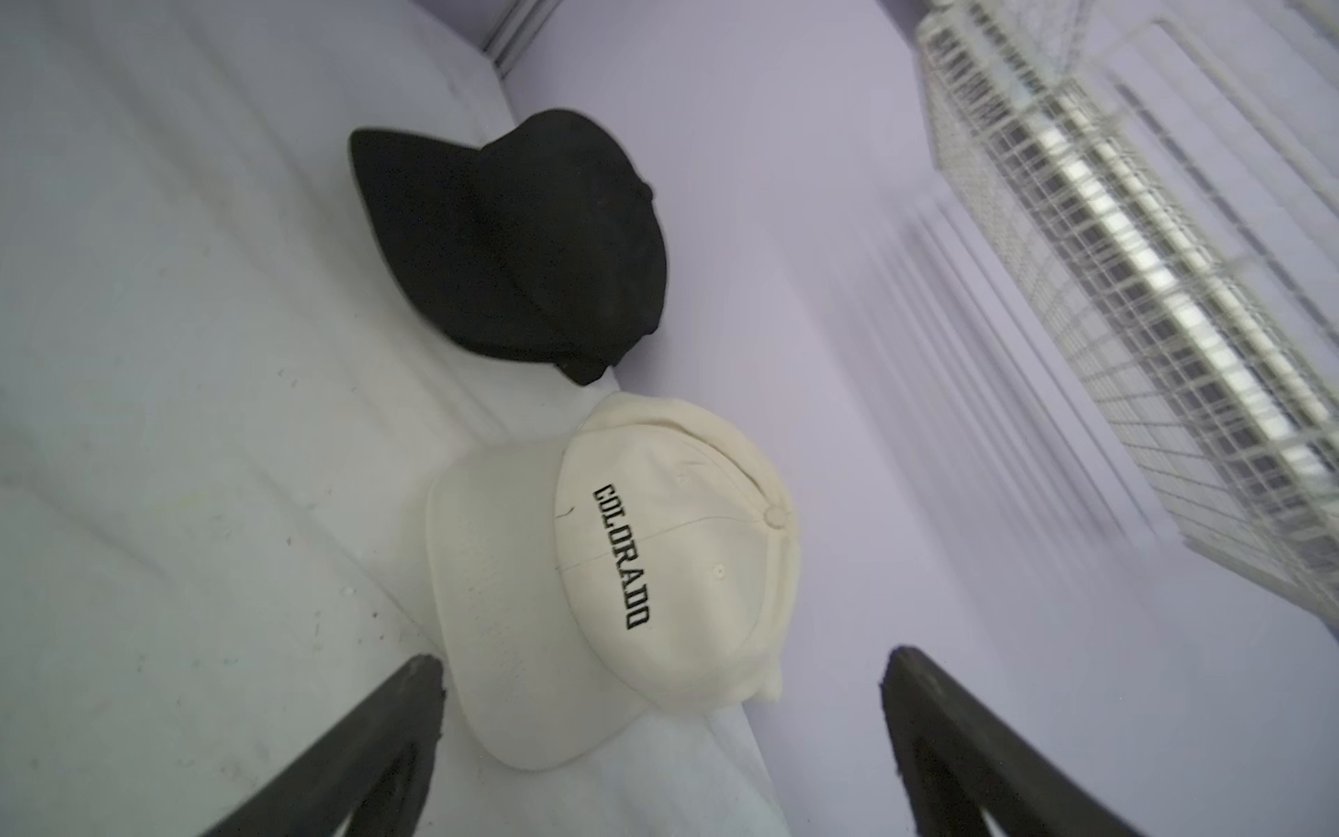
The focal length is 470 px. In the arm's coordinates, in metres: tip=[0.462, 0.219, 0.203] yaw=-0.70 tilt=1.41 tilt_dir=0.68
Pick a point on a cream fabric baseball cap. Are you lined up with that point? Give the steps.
Cream fabric baseball cap: pixel (616, 542)
Where the gripper would land if lowered vertically: (289, 812)
Gap right in the picture ~ 0.087 m
Gap up in the picture ~ 0.126 m
Picture right, in the arm's axes = (cos(yaw), sin(yaw)) = (cos(-0.70), sin(-0.70)) = (0.765, -0.644)
Picture up, in the arm's axes = (-sin(yaw), cos(yaw)) = (0.644, 0.765)
Move = gap right * picture right + gap up * picture up = 0.087 * (0.765, -0.644) + 0.126 * (0.644, 0.765) = (0.148, 0.040) m
New position = tip + move = (0.462, 0.219) + (0.148, 0.040) = (0.610, 0.259) m
Length of the move = sqrt(0.148**2 + 0.040**2) = 0.153 m
Lined up (within 0.02 m)? 0.153 >= 0.02, so no
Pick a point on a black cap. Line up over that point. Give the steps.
Black cap: pixel (518, 228)
Where the gripper would land if lowered vertically: (289, 812)
Gap right in the picture ~ -0.047 m, after correcting for the viewing angle (in raw pixels, the point is right of the landing spot)
Gap up in the picture ~ 0.295 m
Picture right, in the arm's axes = (cos(yaw), sin(yaw)) = (cos(-0.70), sin(-0.70)) = (0.765, -0.644)
Picture up, in the arm's axes = (-sin(yaw), cos(yaw)) = (0.644, 0.765)
Move = gap right * picture right + gap up * picture up = -0.047 * (0.765, -0.644) + 0.295 * (0.644, 0.765) = (0.154, 0.256) m
New position = tip + move = (0.462, 0.219) + (0.154, 0.256) = (0.616, 0.475) m
Length of the move = sqrt(0.154**2 + 0.256**2) = 0.299 m
Lined up to begin with (within 0.02 m)? 0.299 >= 0.02, so no
